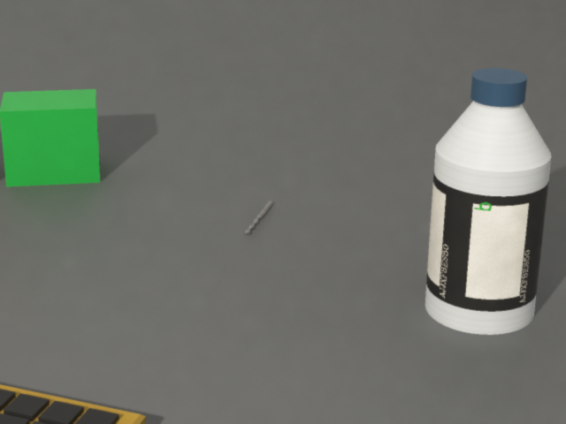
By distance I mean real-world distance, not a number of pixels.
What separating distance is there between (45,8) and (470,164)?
2.803 feet

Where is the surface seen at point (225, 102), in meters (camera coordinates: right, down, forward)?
(-0.051, -0.098, 1.063)

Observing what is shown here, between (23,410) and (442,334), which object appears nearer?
(23,410)

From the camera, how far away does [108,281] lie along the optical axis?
735mm

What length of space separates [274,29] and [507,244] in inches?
27.35

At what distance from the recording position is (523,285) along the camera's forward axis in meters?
0.672

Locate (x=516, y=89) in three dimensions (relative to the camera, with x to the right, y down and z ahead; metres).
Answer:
(0.126, -0.066, 0.640)

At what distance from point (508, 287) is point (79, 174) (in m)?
0.358

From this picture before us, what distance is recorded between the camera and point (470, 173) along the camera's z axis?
2.113 ft

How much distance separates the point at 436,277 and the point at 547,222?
17.5 centimetres

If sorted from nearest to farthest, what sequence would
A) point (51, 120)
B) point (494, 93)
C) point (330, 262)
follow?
1. point (494, 93)
2. point (330, 262)
3. point (51, 120)

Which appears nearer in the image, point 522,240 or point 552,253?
point 522,240

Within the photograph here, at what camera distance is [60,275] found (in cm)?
74.2

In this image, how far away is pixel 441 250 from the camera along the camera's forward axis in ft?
2.212

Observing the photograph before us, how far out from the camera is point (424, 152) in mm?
952

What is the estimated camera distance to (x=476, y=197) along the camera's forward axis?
25.48 inches

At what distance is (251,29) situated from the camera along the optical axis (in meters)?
1.300

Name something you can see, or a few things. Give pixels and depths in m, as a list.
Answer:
- bottle (488, 211): 0.648 m
